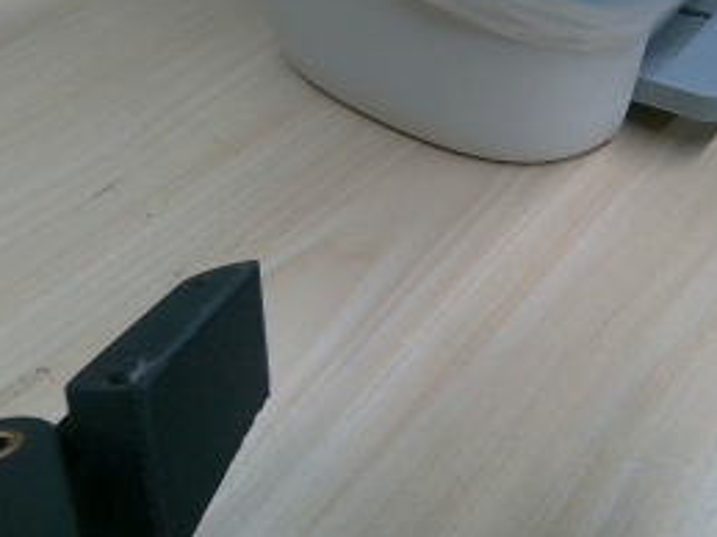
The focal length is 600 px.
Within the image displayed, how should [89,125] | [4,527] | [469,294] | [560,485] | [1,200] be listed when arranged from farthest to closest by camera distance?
[89,125]
[1,200]
[469,294]
[560,485]
[4,527]

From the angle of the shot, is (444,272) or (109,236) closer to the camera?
(444,272)

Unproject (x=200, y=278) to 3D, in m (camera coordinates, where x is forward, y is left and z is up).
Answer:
(0.098, 0.024, -0.001)

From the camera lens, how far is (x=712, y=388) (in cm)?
15.6

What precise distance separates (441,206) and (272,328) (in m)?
0.072

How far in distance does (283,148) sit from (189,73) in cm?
7.6

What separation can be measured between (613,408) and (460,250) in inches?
2.78

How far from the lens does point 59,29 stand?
331 millimetres

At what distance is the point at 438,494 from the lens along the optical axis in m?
0.154

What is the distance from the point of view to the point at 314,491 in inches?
6.34

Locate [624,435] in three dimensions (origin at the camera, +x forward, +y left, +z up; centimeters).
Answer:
(15.3, -7.1, -4.5)

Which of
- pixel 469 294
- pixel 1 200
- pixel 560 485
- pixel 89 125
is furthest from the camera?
pixel 89 125

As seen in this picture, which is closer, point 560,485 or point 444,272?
point 560,485

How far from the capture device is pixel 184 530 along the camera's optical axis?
3.09 inches

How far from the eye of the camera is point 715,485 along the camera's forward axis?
14.1 cm

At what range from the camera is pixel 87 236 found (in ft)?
0.758

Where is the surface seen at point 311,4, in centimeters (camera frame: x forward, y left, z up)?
(21.9, 1.6, 9.5)

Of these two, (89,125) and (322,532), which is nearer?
(322,532)

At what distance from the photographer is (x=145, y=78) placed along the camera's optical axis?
0.290m

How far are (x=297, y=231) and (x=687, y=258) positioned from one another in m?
0.132

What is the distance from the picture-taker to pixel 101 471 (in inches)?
2.89

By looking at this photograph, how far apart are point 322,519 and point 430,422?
1.46 inches

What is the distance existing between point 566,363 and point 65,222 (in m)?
0.186
